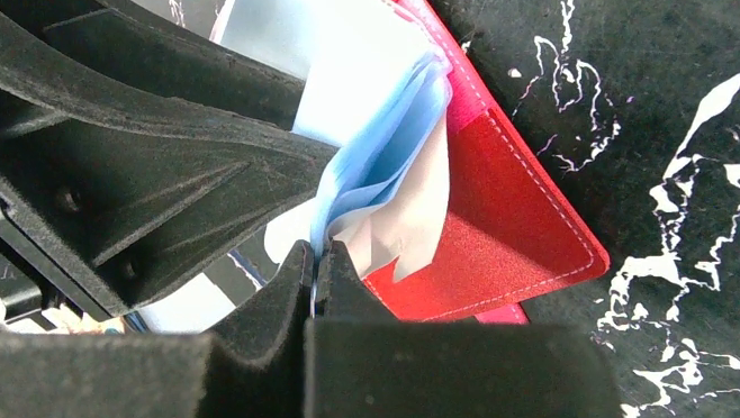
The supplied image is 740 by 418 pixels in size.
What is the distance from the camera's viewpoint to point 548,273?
157 mm

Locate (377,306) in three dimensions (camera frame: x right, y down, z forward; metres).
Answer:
(0.001, 0.018, 0.092)

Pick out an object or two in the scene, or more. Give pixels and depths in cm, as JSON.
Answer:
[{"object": "bluish pocket leaf", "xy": [375, 158], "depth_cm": 13.8}, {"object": "red cover", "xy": [498, 220], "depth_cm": 16.1}]

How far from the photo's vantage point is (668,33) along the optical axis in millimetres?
113

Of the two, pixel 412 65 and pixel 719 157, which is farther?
pixel 412 65

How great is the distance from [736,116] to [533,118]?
0.155 feet

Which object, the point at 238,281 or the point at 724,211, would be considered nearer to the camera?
the point at 724,211

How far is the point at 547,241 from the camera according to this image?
0.15m

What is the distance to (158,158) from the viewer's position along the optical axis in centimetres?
12.5

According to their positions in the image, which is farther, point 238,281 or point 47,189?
point 238,281

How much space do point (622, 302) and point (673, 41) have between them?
0.08 m

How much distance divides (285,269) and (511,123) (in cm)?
8.2

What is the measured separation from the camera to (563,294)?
0.534 feet

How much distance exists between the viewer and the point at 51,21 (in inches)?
4.83

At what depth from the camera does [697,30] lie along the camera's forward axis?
109 mm

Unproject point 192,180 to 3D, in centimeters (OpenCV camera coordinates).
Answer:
(-5.0, -0.8, 13.4)

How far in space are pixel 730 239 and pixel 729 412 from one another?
54mm

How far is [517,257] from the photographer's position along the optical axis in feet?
0.53
